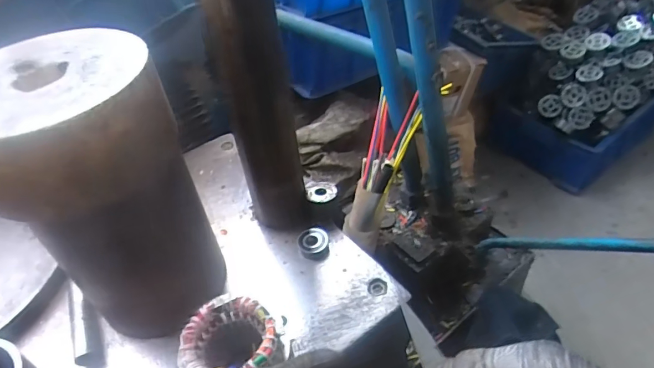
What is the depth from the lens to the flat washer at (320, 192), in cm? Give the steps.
Opposite edges: (306, 191), (338, 191)
Real span across the view: about 3.8 cm
Apparent span = 338 - 306 = 32 px
Focal length: about 440 px
Depth = focal length * real span / apparent span = 440 * 3.8 / 32 = 52.2 cm
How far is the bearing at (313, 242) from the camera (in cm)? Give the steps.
Opposite edges: (314, 227), (314, 260)
Real span across the view: about 3.8 cm
Apparent span = 260 - 227 = 33 px
Depth = focal length * real span / apparent span = 440 * 3.8 / 33 = 50.7 cm
